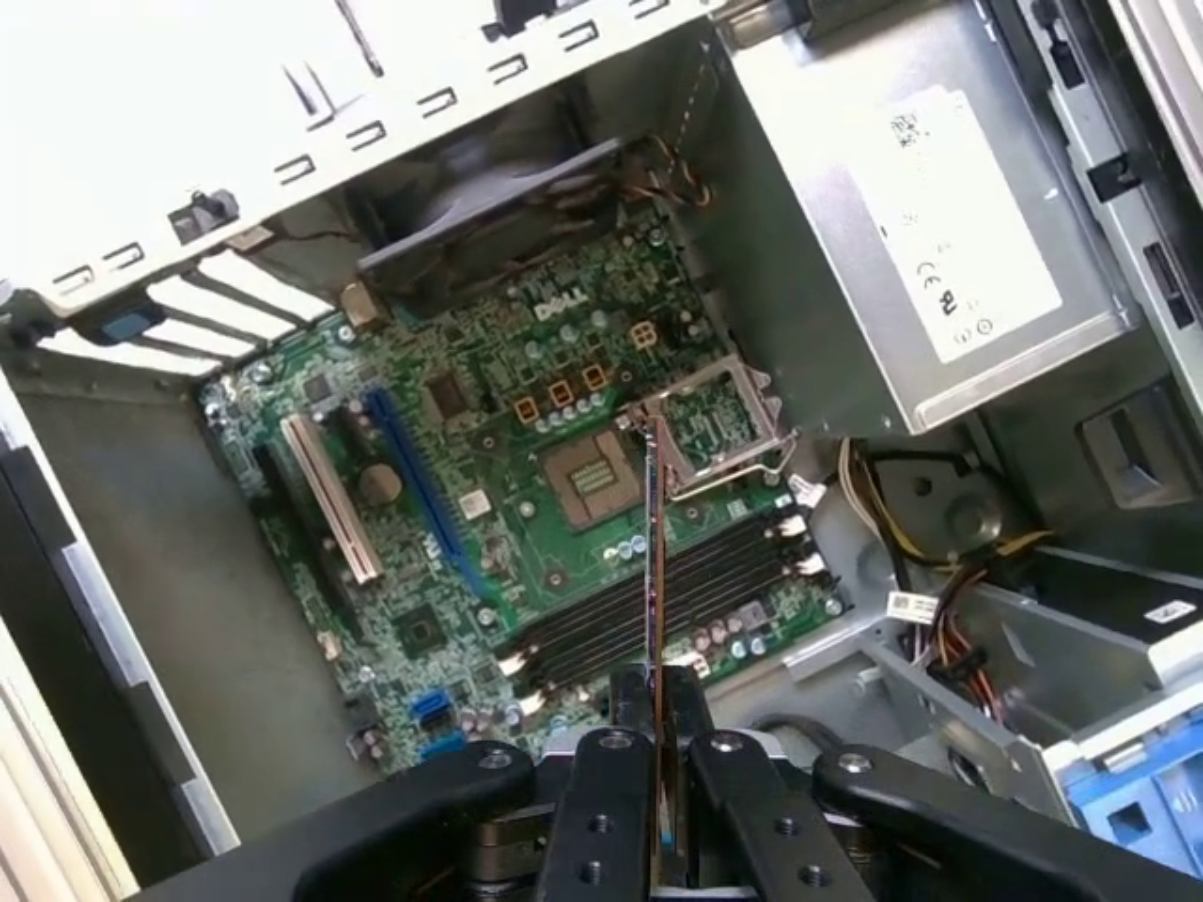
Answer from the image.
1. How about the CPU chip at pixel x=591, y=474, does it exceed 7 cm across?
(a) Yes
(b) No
b
